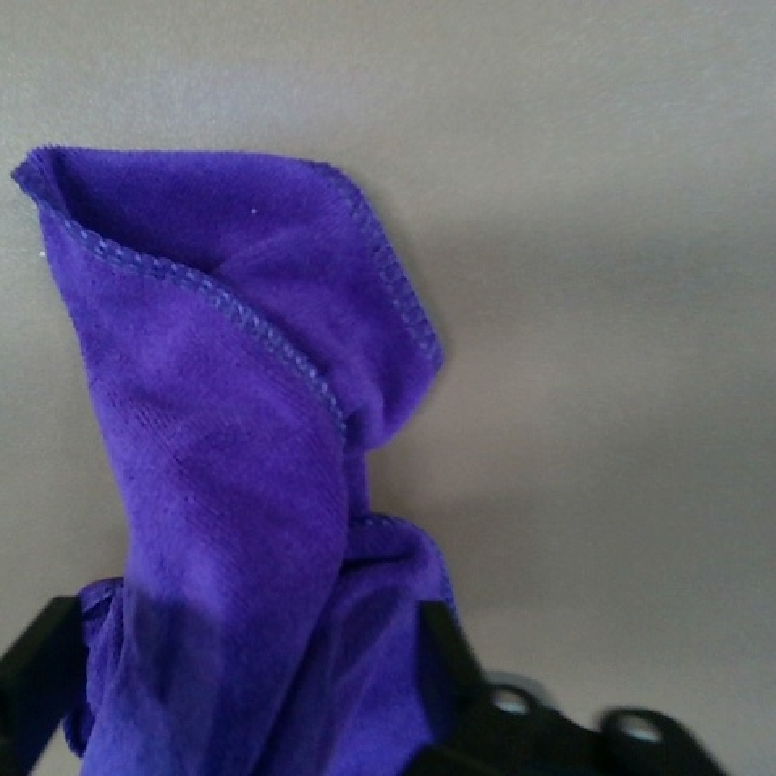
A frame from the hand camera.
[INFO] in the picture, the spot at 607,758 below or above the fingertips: Below.
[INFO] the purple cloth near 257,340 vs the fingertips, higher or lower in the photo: Higher.
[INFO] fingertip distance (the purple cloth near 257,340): 7.5 centimeters.
